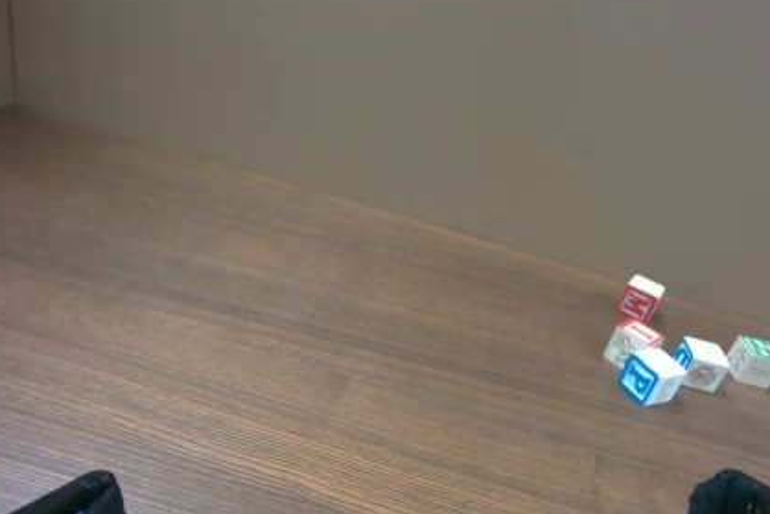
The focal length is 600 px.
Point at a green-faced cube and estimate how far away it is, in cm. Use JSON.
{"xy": [756, 360], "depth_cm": 49.6}
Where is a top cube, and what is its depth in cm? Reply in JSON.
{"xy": [645, 290], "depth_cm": 54.9}
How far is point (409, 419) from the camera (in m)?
0.372
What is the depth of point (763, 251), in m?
0.600
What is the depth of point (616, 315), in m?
0.561
